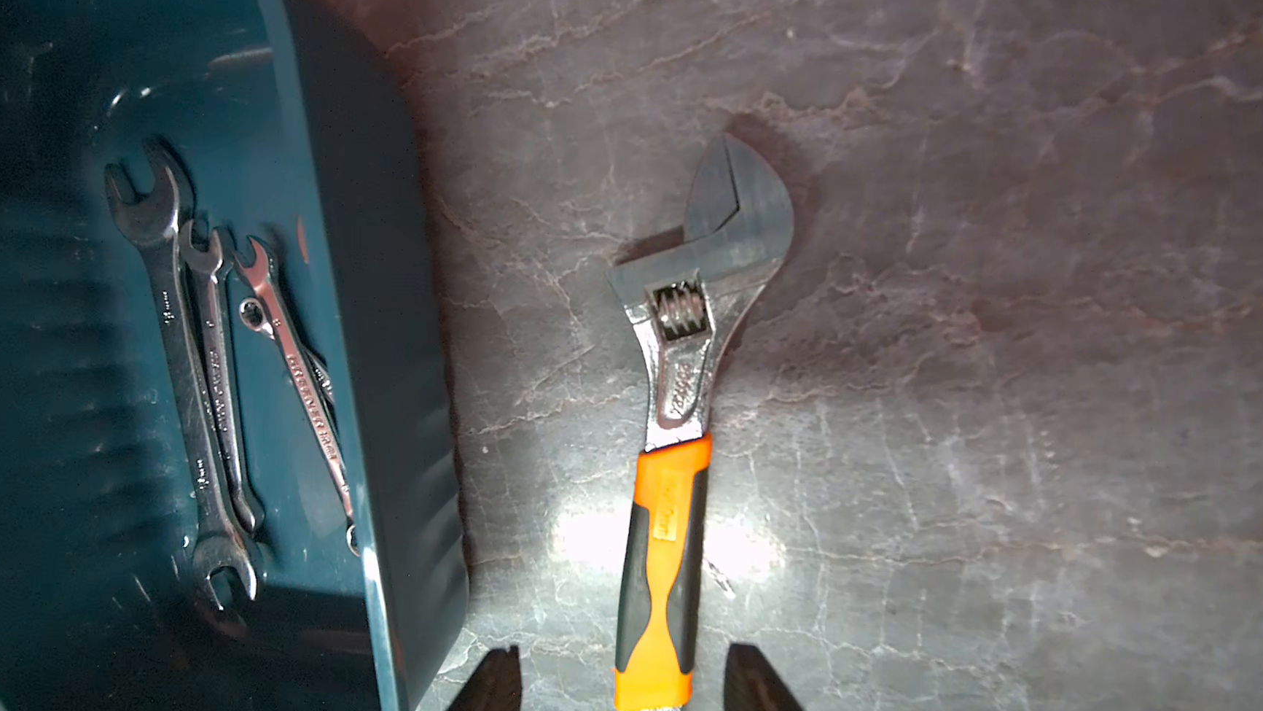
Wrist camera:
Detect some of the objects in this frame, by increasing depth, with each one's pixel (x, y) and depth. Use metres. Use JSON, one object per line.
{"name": "silver open-end wrench", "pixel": [261, 276], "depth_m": 0.181}
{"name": "silver open-end wrench", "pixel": [210, 267], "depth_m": 0.186}
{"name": "silver open-end wrench", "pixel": [151, 222], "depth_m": 0.187}
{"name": "silver open-end wrench", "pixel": [251, 311], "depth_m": 0.190}

